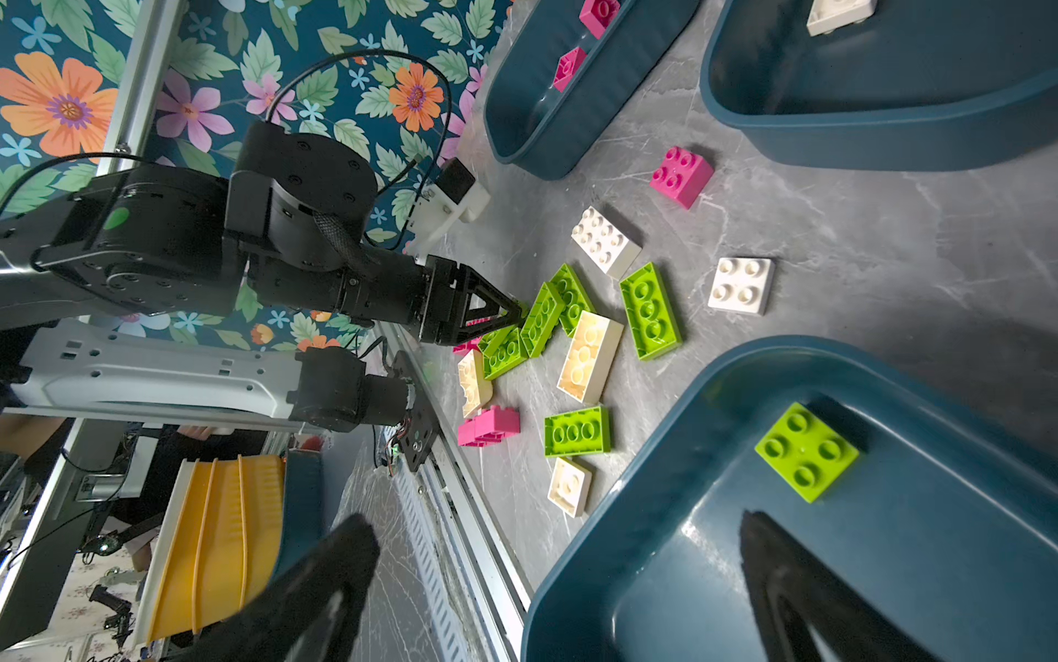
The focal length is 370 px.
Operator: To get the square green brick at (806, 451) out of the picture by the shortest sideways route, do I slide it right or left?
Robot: right
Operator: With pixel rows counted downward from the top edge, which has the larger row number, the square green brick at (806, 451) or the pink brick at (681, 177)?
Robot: the square green brick
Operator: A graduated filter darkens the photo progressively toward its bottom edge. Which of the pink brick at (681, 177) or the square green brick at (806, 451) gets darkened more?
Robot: the square green brick
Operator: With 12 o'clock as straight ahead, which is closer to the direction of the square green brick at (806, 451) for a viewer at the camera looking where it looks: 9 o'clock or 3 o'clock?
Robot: 3 o'clock
